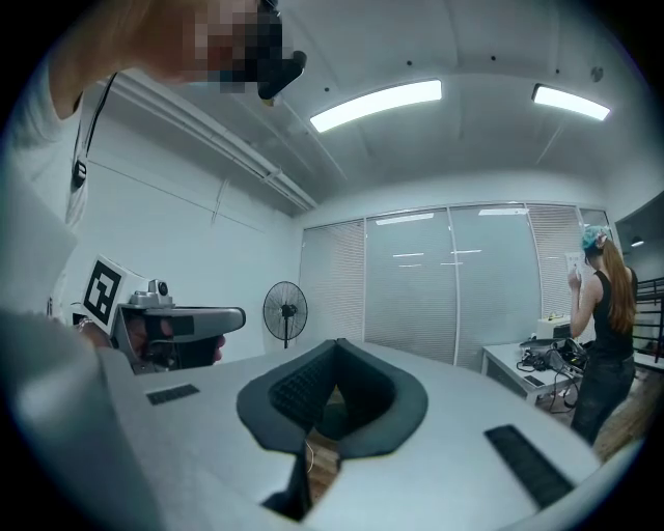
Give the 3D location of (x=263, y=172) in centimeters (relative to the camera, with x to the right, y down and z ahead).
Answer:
(-89.8, -114.6, 171.6)

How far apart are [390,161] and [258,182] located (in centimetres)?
206.0

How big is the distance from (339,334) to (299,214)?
210.4 centimetres

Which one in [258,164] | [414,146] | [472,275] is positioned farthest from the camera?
[414,146]

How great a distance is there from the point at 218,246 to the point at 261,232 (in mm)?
678

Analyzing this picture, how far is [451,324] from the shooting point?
1.441 m

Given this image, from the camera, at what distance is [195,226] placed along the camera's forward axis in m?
1.334

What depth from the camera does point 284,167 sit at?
2.414m

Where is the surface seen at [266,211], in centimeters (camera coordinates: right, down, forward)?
(-103.9, -80.4, 221.5)

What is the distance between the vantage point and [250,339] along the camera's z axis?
172.2cm

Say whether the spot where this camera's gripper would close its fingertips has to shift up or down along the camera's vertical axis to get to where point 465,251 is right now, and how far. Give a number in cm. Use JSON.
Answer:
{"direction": "up", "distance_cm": 19.5}

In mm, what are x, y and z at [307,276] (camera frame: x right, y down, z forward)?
(-417, 193, 2399)

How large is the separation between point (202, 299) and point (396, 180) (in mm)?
2829

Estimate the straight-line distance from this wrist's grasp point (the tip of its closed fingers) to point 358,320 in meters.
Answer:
1.967

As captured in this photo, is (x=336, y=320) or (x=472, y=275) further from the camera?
(x=336, y=320)

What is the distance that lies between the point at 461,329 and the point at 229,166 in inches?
136.93

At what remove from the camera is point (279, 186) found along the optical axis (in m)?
1.947

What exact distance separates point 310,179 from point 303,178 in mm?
160

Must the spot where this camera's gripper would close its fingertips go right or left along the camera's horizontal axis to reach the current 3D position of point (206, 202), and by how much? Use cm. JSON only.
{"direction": "left", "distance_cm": 145.1}

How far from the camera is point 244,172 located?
1.899 m

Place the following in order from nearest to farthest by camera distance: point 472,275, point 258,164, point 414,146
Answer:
point 472,275
point 258,164
point 414,146

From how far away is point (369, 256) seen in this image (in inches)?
79.16

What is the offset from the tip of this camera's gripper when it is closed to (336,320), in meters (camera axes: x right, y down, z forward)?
(0.034, 0.719, 1.949)

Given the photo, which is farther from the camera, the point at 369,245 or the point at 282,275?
the point at 282,275

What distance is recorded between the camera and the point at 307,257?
8.079ft

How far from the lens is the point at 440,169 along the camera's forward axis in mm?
1761

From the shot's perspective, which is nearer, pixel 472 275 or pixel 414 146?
pixel 472 275
